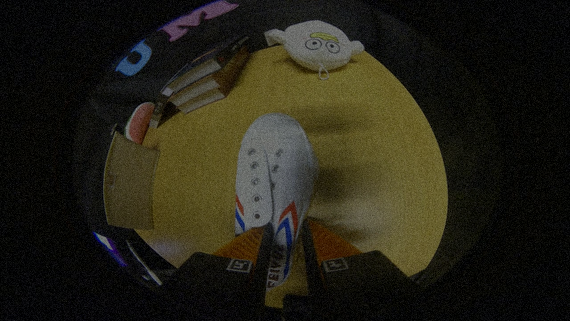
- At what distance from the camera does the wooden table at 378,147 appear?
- ~158 millimetres
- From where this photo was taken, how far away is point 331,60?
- ~183 millimetres
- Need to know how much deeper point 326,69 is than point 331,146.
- ~34 millimetres
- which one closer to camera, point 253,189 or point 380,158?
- Point 253,189
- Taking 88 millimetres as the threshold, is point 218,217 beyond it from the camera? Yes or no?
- Yes
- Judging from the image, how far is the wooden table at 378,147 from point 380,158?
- ~18 millimetres
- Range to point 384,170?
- ~148 millimetres
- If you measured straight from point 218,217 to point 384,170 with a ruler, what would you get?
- ~249 millimetres
